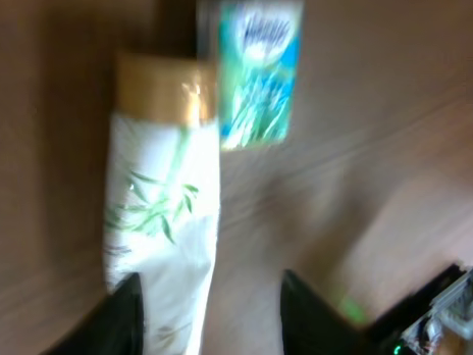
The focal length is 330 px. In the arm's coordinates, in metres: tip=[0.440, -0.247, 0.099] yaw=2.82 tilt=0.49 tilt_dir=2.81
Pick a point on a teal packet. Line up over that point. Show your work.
Teal packet: pixel (248, 27)
Going straight down, the gripper lands at: (139, 185)
Error right in the picture ~ 0.059 m
Error up in the picture ~ 0.065 m
Picture right, in the arm's axes = (cos(yaw), sin(yaw)) = (cos(2.82), sin(2.82)) = (-0.949, 0.316)
Picture up, in the arm's axes = (-sin(yaw), cos(yaw)) = (-0.316, -0.949)
Move = error right * picture right + error up * picture up = 0.059 * (-0.949, 0.316) + 0.065 * (-0.316, -0.949) = (-0.077, -0.043) m
Target = tip + move = (0.440, -0.247) + (-0.077, -0.043) = (0.363, -0.290) m
Length of the move = sqrt((-0.077)**2 + (-0.043)**2) = 0.088 m
Lined up to begin with (within 0.02 m)? 0.088 >= 0.02, so no
